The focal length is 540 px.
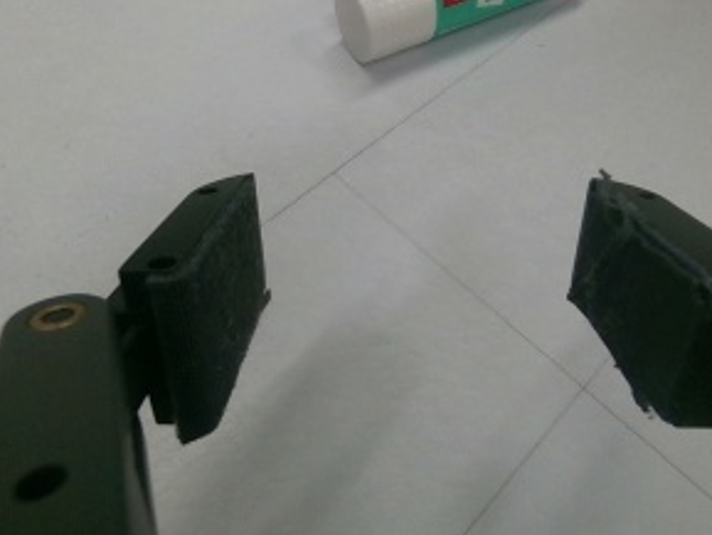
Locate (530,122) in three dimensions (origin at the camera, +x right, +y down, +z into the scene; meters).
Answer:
(0.058, -0.048, 0.173)

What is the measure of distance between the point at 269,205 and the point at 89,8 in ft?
0.370

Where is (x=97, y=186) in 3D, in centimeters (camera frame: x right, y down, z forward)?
(-7.6, -2.4, 16.2)

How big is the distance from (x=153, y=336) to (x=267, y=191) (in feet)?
0.280

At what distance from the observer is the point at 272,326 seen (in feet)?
0.462

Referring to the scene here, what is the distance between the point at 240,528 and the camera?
0.388ft

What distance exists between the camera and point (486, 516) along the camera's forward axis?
0.119 meters

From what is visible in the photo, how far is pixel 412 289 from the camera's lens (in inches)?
5.72

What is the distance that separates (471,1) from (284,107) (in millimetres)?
72

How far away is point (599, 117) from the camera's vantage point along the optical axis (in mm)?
174

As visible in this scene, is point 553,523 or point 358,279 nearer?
point 553,523

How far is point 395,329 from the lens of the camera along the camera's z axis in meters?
0.140

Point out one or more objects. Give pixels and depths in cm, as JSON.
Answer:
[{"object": "glue stick", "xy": [452, 8], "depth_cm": 17.6}]

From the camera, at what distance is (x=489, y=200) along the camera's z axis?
159mm

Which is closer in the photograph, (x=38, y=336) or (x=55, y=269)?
(x=38, y=336)

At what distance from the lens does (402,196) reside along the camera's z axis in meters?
0.160

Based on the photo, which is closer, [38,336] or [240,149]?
[38,336]
